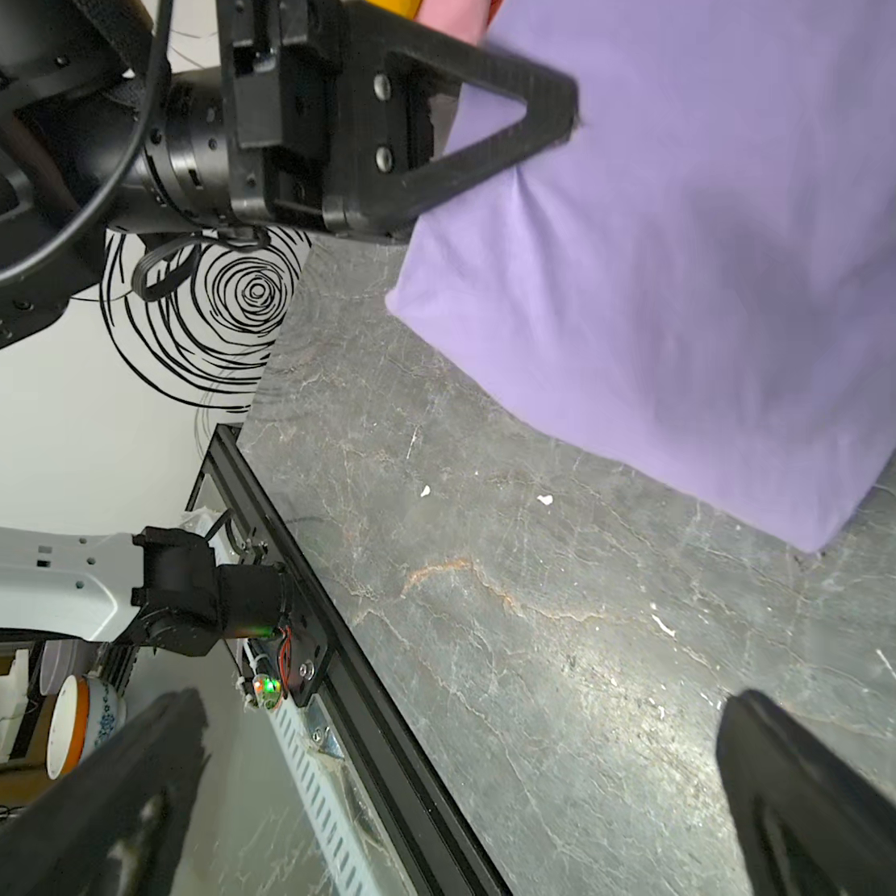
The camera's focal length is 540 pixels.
### How far must the fingertips go to be at the purple fabric at (699, 289), in cm? Tell me briefly.
approx 14.3cm

